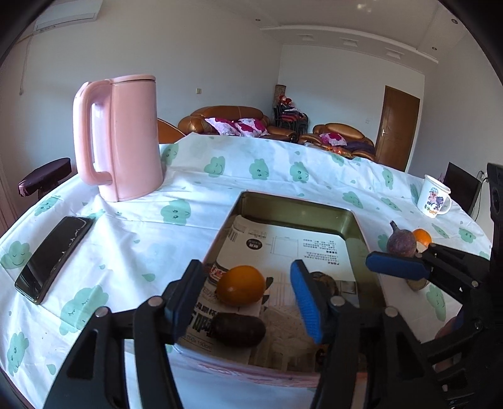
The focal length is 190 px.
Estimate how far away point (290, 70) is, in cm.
364.8
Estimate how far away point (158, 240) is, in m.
0.212
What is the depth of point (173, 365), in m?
0.099
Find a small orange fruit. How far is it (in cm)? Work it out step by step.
Pixel: (241, 286)
Edges: (216, 285), (265, 285)
Size in the image = 265 − 216 = 49 px
Real size ≈ 3.9 cm
Distance from the camera = focal length × real size / size in the image = 190 × 3.9 / 49 = 15.1 cm
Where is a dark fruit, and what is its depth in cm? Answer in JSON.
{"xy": [400, 242], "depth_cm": 19.0}
